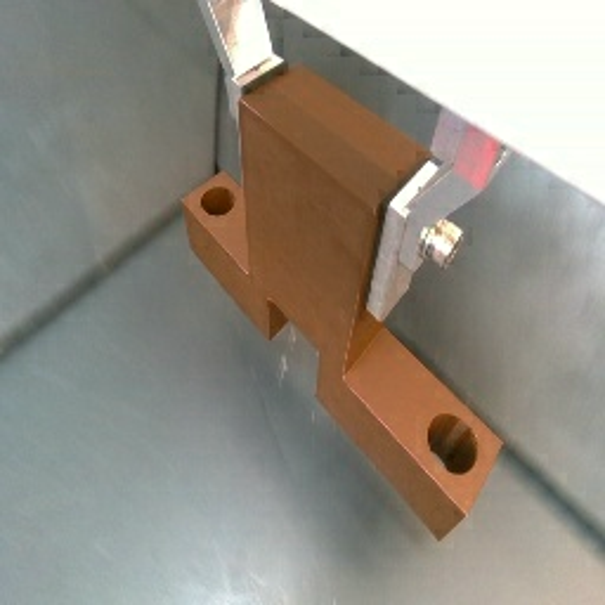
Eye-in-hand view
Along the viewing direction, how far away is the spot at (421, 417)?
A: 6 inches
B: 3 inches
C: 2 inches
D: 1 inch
A
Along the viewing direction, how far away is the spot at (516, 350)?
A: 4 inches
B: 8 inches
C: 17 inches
B
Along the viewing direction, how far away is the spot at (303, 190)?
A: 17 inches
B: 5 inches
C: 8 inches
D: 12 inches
B
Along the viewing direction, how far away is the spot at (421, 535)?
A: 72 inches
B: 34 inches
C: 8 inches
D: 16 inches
C
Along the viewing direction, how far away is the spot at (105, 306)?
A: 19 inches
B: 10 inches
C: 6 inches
B
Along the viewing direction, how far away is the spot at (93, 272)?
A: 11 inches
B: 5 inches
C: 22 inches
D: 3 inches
A
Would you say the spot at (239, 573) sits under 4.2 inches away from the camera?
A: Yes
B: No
B
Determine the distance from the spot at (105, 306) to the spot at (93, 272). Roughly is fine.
1 inch
